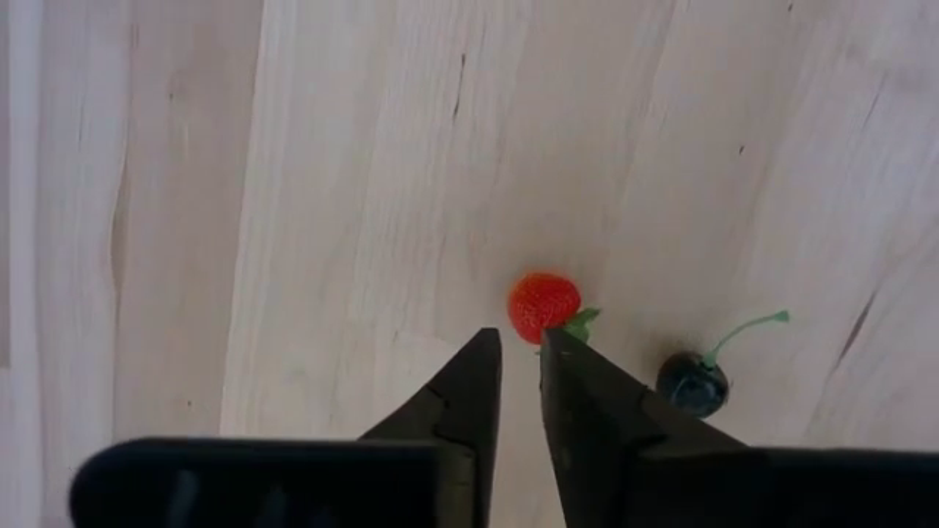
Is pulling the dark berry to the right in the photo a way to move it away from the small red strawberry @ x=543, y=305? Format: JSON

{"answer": "yes"}

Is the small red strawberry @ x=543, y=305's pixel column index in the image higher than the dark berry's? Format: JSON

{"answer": "no"}

